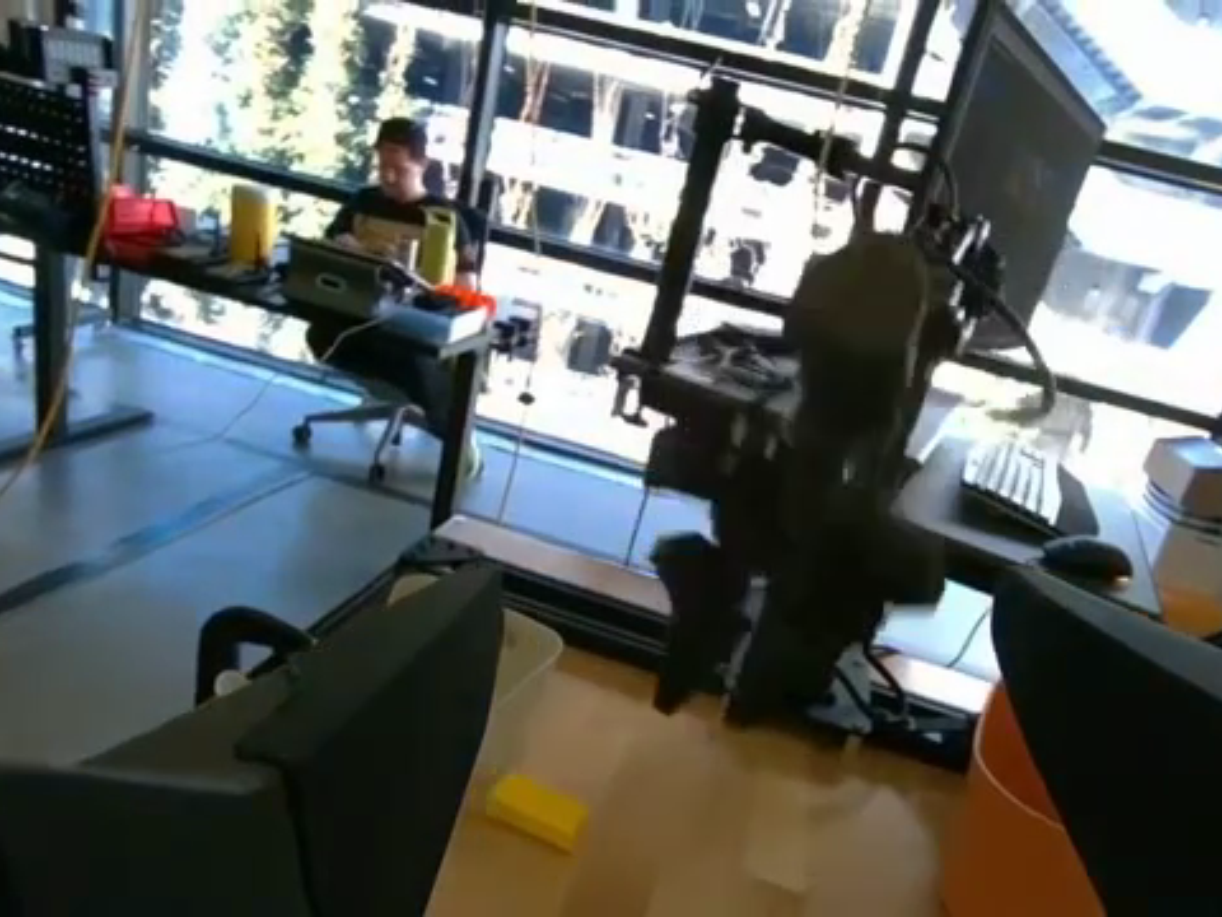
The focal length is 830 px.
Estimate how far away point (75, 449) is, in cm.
275.0
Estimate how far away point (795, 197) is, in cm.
314.5
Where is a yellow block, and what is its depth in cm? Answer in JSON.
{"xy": [525, 803], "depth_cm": 53.4}
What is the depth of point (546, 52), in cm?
322.6
